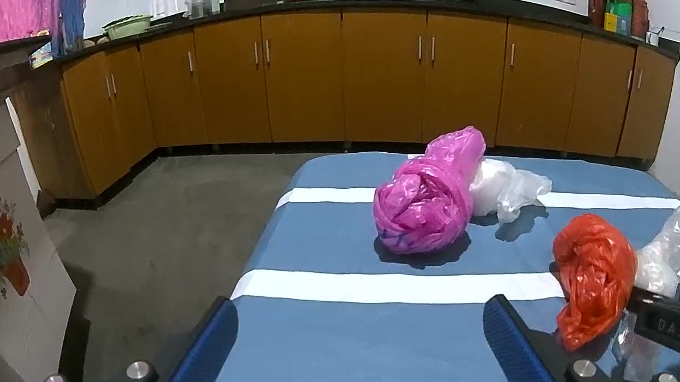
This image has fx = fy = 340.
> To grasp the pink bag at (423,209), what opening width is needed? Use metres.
About 0.071 m.
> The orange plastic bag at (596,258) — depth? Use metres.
About 0.182 m.
